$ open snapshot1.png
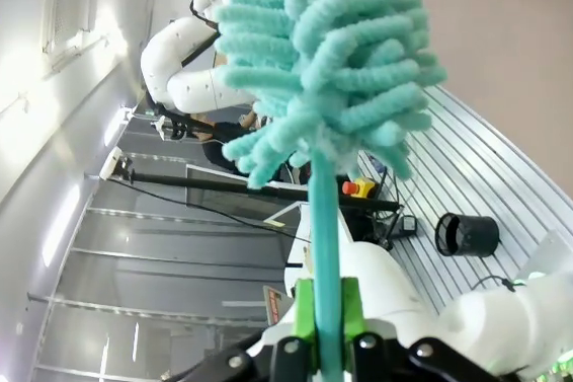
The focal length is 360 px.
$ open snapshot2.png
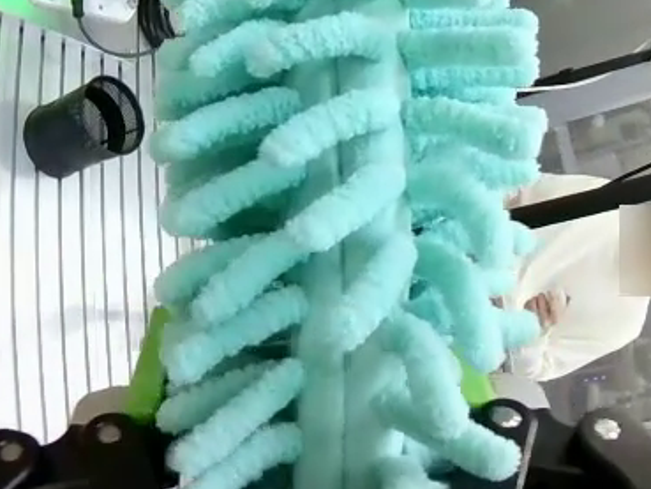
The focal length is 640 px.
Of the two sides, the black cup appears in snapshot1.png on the right.
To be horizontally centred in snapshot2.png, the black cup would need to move right.
